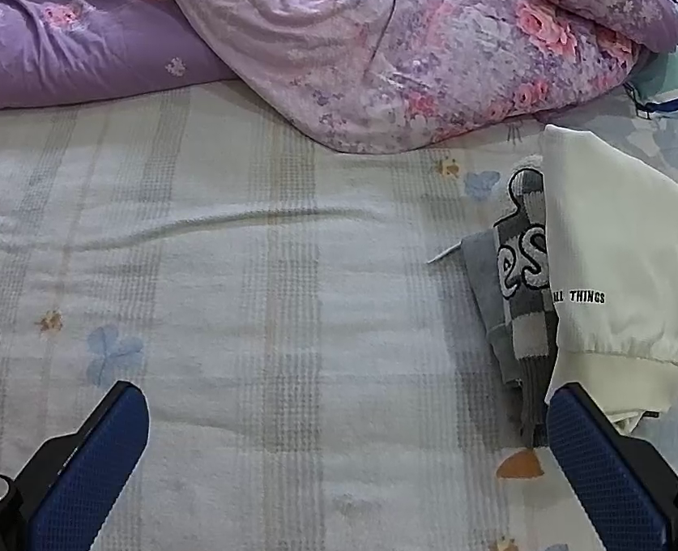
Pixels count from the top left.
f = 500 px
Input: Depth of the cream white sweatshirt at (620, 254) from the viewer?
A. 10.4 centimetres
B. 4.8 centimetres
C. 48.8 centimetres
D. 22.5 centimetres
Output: C.
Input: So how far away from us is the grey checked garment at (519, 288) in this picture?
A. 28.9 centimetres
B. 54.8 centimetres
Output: B.
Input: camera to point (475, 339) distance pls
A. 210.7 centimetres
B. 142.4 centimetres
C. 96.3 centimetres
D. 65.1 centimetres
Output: D.
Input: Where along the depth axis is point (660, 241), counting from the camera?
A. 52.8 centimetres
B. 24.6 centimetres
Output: A.
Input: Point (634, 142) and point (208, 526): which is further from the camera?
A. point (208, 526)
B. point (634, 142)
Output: B.
